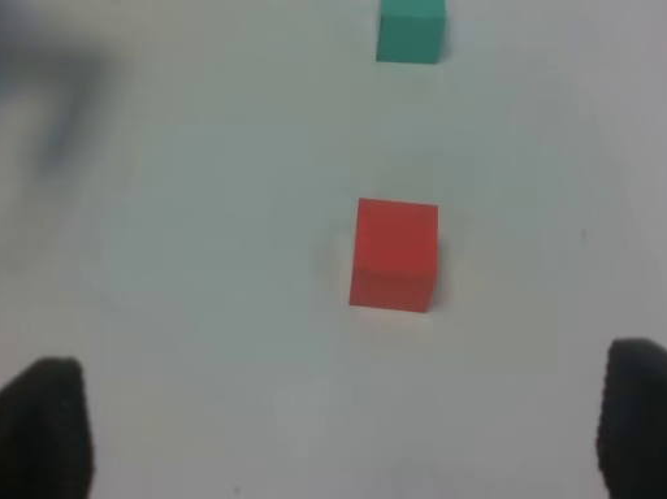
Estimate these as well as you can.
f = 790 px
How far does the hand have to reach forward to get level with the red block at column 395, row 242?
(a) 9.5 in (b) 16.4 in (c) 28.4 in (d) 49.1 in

(a)

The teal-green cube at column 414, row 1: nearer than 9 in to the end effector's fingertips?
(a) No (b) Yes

(a)

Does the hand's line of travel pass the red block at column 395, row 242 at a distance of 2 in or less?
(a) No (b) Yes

(a)

